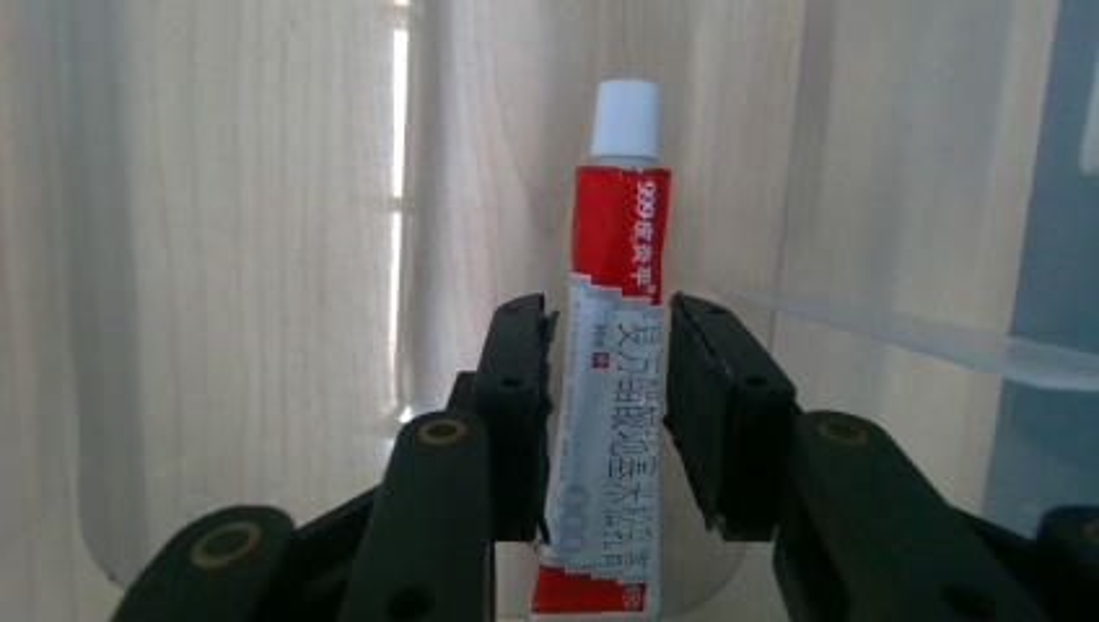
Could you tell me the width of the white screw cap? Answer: 1.0 centimetres
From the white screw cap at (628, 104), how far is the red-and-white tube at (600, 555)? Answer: 7.6 centimetres
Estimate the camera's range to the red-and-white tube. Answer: 9.5 centimetres
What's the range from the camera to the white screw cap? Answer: 9.2 centimetres
